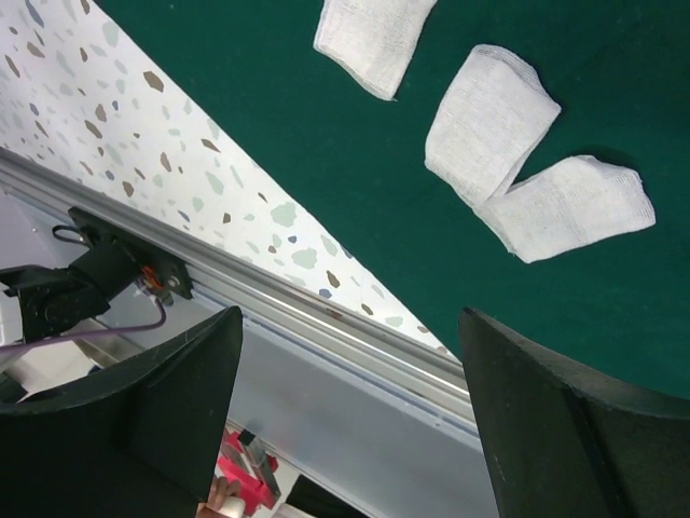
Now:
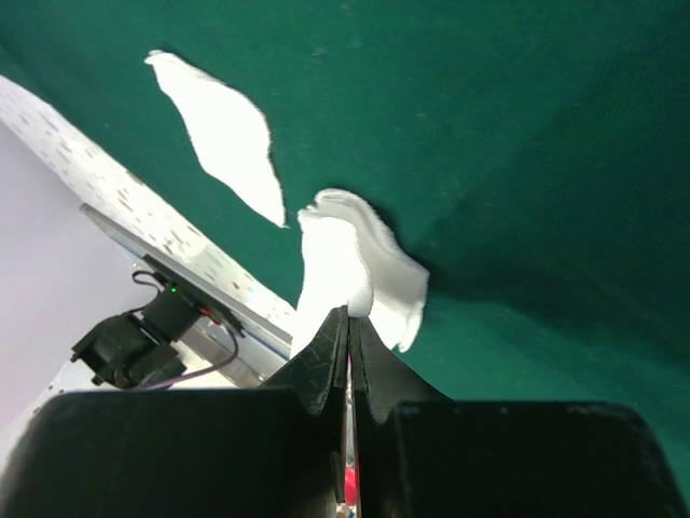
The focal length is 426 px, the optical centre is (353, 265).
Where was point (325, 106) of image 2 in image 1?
out of view
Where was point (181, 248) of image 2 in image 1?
[161, 180]
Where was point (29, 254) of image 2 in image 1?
out of view
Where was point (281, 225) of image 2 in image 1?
[390, 97]
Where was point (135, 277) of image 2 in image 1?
[55, 232]
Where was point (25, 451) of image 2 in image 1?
on the gripper
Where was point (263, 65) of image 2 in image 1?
out of view
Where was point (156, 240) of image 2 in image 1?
[117, 177]
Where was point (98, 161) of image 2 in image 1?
[96, 64]
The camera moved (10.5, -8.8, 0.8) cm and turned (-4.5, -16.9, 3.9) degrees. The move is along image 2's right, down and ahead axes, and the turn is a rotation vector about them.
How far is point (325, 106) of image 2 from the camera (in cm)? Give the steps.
Match in image 1: out of view, so can't triangulate
Depth by eye ≈ 11.2 cm
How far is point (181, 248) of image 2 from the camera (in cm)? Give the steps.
Match in image 1: (161, 180)
Lens distortion: small
Without the rotation = (161, 180) rotated by (4.5, 16.9, -3.9) degrees = (290, 161)
Disparity in x = 290 − 181 = 109 px
Pixels from centre = 290 − 353 = -63 px
Depth = (focal length × move right − pixels from centre × move ahead) ÷ disparity = (426 × 10.5 − (-63) × 0.8) ÷ 109 = (4473 − (-50.4)) ÷ 109 = 4523.4 ÷ 109 = 41.5 cm
